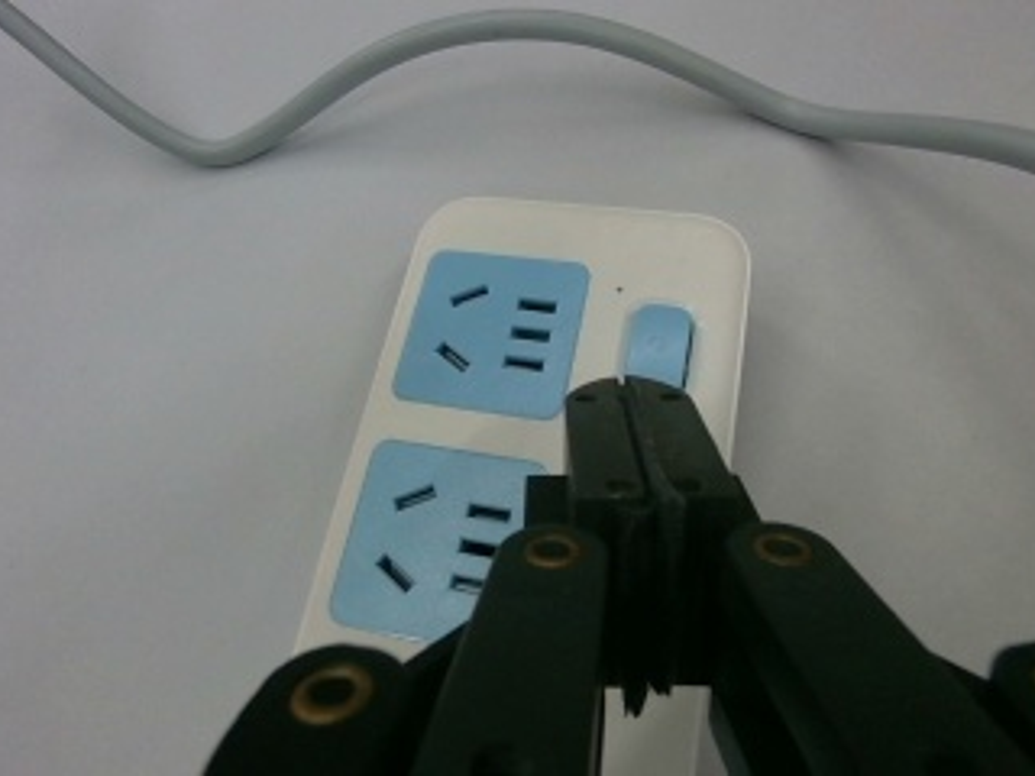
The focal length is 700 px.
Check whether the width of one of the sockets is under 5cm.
Yes

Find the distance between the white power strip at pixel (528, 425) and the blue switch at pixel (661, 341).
3.0cm

